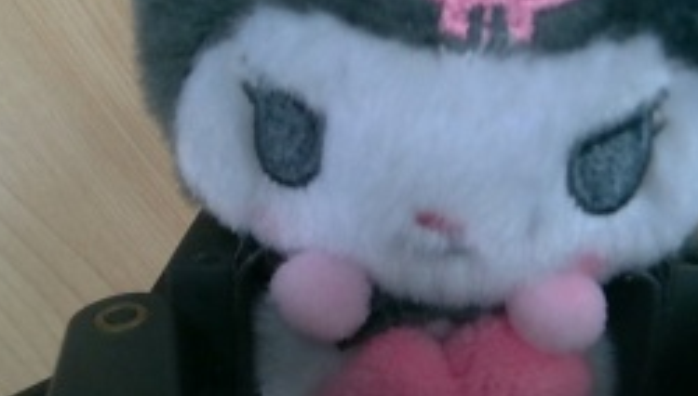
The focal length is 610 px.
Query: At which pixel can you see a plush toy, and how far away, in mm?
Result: x=448, y=160, 63 mm
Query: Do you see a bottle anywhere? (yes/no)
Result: No.
